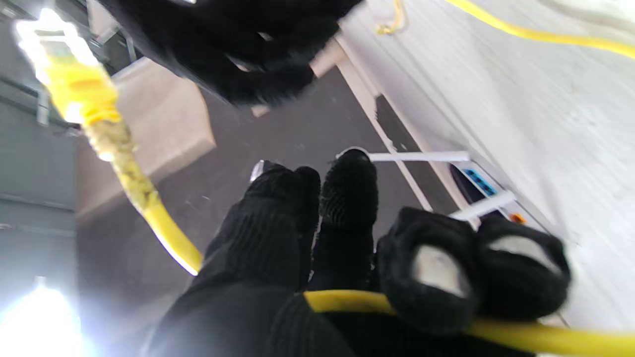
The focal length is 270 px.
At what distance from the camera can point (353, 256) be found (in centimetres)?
11.4

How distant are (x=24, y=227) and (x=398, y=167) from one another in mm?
2446

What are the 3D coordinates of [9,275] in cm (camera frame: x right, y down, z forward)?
(-185.7, 57.8, 160.0)

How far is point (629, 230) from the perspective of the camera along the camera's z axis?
190mm

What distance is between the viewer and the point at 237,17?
0.15 m

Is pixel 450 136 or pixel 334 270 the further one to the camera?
pixel 450 136

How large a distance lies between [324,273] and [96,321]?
101.1 centimetres

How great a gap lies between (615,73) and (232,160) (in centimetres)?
77.9

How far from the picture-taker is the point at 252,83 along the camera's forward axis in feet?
0.49

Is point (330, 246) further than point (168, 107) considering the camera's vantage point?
No

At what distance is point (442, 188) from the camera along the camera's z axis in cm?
58.0

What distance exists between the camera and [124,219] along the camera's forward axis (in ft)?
2.87

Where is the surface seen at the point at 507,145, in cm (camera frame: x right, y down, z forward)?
(19.5, -3.6, 27.5)

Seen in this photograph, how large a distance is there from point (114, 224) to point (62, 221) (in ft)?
5.40

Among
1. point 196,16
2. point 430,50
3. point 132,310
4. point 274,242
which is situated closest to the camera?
point 274,242

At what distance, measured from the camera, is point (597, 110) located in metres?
0.16

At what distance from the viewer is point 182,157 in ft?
2.88
